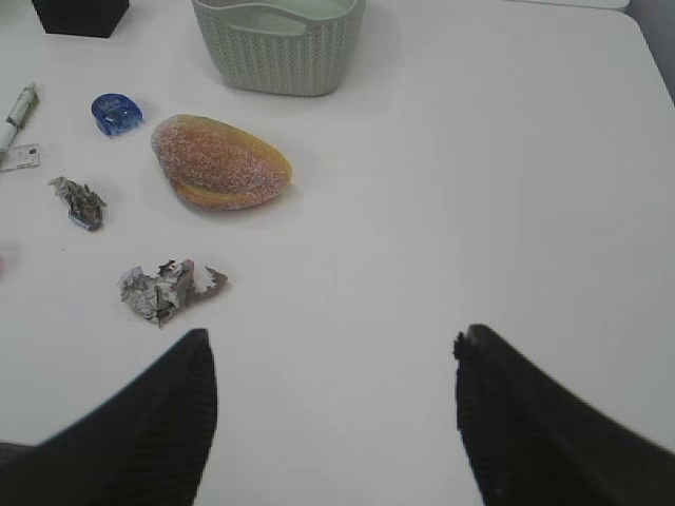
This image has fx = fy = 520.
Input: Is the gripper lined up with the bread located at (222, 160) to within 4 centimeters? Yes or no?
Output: no
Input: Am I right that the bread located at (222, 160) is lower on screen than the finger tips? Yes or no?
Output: No.
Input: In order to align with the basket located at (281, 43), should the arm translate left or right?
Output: That's left.
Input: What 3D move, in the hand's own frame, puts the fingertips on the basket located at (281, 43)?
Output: Move the gripper 39 millimeters to the left, 37 millimeters up and 378 millimeters forward.
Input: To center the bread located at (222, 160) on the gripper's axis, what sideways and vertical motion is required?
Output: Aligning the claw with the bread located at (222, 160) in the tool frame takes 78 millimeters to the left and 36 millimeters down.
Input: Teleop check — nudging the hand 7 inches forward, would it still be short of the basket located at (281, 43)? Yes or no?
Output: yes
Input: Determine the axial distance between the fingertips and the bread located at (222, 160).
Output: About 273 millimeters, forward only.
